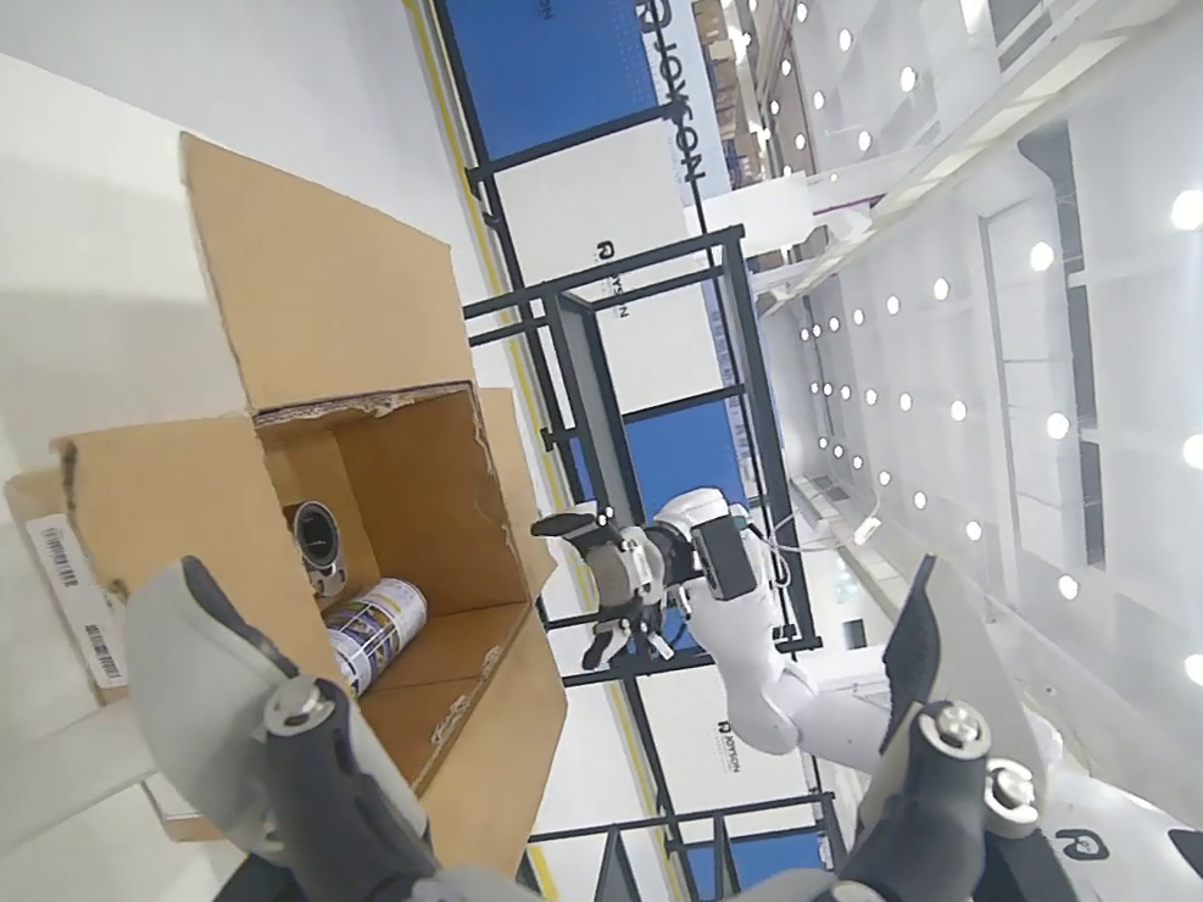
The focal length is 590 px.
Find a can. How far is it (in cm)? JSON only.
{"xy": [372, 627], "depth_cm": 48.1}
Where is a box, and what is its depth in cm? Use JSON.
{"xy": [454, 716], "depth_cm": 41.5}
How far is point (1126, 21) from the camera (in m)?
3.274
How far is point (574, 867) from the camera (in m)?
2.579
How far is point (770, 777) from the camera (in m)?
3.502
